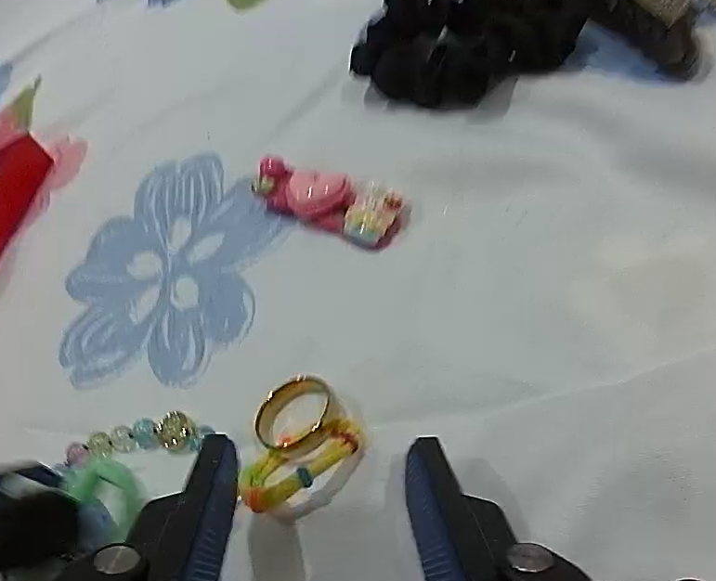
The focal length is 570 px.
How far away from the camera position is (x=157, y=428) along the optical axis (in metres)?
0.160

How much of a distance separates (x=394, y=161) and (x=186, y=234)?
8.4 cm

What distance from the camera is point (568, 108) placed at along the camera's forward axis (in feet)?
0.556

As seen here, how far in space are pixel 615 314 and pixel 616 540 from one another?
0.056 metres

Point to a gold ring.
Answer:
(296, 410)

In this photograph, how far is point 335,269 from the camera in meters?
0.175

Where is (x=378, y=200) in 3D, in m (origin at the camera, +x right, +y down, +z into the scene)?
(0.007, -0.028, 0.178)

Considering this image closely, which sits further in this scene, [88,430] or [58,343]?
[58,343]

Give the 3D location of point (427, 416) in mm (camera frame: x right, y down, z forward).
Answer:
(17, 30, 133)

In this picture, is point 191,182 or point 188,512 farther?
point 191,182

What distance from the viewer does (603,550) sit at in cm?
9.4

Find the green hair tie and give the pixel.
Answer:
[101,489]

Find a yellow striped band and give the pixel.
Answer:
[301, 471]

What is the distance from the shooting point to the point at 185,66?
11.49 inches

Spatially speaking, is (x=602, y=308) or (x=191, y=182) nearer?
(x=602, y=308)

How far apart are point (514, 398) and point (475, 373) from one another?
0.013 metres

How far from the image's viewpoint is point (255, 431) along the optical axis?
0.148 meters

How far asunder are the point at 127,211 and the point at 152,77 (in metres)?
0.112

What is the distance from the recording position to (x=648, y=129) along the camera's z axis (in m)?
0.155

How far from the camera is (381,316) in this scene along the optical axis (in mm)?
157
